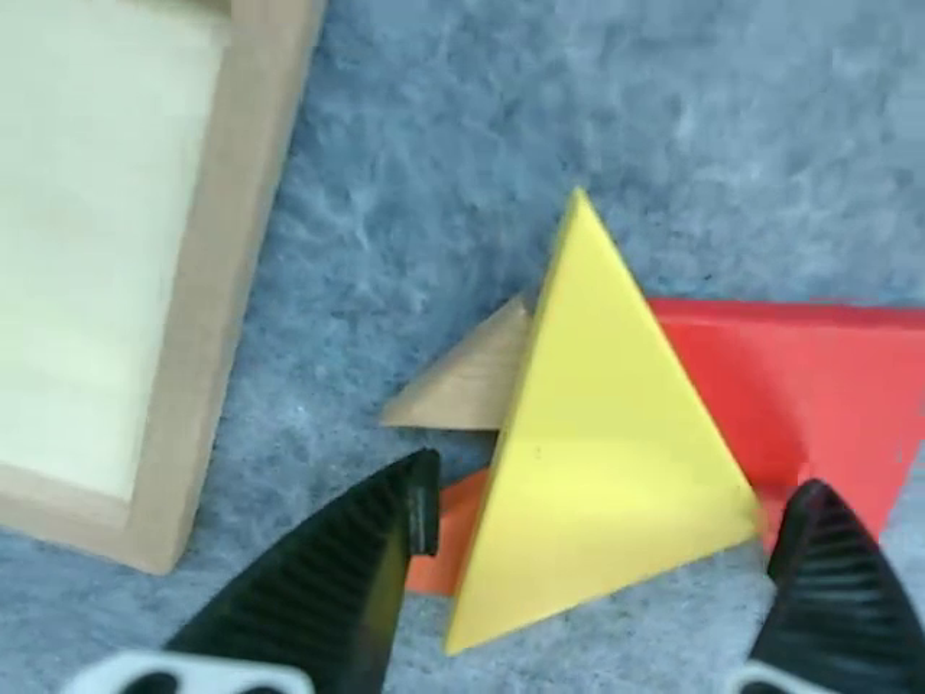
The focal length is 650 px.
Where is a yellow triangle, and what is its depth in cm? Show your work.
Location: (617, 485)
Endpoints: (507, 420), (749, 487)
Size in pixels = √((749 - 507)² + (487 - 420)²) = 251 px
Real size ≈ 4.3 cm
Depth = focal length × real size / size in pixels = 650 × 4.3 / 251 = 11.1 cm
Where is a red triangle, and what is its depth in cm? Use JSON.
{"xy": [811, 389], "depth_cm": 11.0}
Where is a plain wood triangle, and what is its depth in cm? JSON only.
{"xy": [464, 391], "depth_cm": 11.2}
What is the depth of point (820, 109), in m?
0.098
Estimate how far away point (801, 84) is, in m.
0.097
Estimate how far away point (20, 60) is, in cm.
9.7
